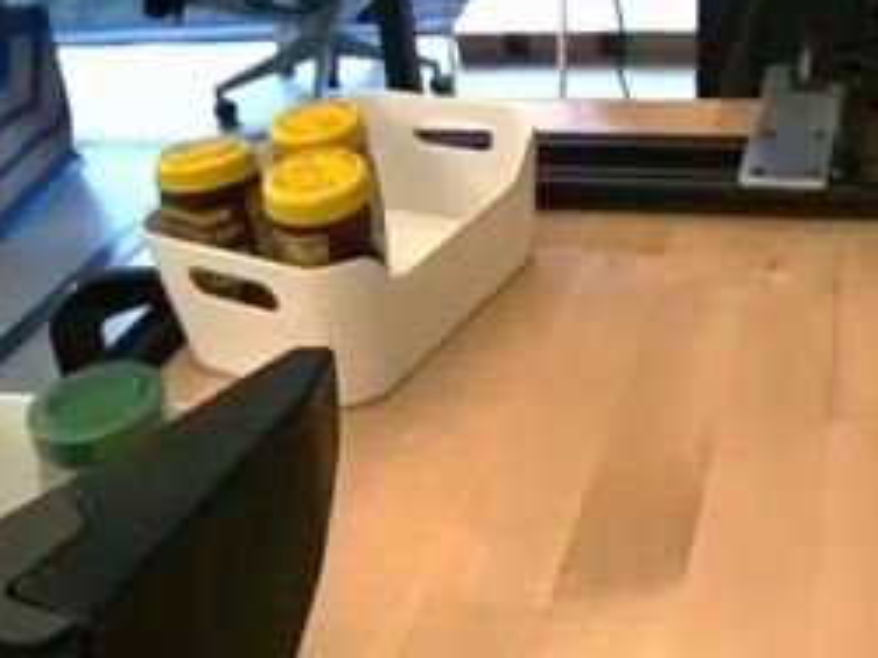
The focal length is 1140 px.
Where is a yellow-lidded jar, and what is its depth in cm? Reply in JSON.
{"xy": [323, 218], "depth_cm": 50.3}
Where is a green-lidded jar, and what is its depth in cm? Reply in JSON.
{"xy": [96, 411], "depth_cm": 36.0}
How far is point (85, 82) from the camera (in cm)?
359.5
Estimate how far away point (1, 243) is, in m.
2.721
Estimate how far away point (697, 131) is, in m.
0.766
